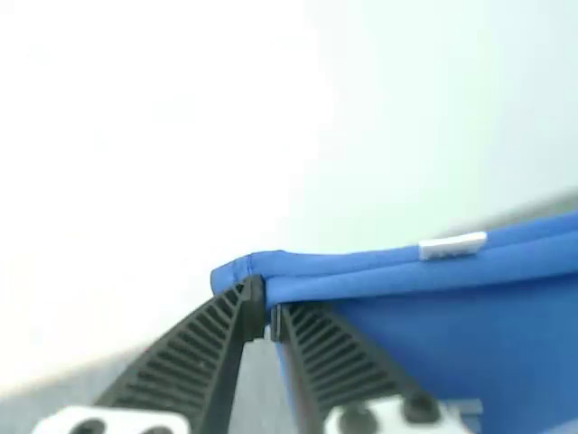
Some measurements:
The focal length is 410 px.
Okay, the spot at pixel 23,388 versus the spot at pixel 193,390: which one's closer to the camera? Should be the spot at pixel 193,390.
Okay, the spot at pixel 22,59 versus the spot at pixel 57,286: which one's closer to the camera? Should be the spot at pixel 22,59.
Okay, the spot at pixel 452,49 versus the spot at pixel 333,371: which one's closer to the camera? Should be the spot at pixel 333,371.
If I'm looking through this camera, how far away is the spot at pixel 523,218? A rough figure will do. The depth is 596 millimetres.
